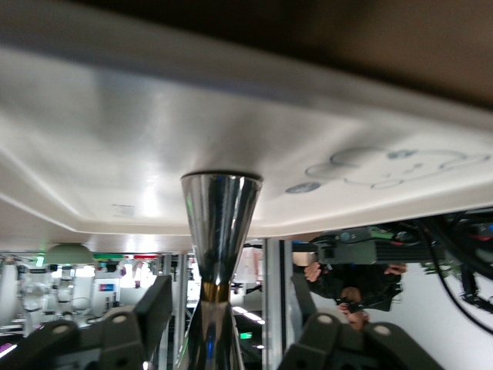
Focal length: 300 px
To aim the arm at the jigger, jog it 0.2 cm left and 5.9 cm up.
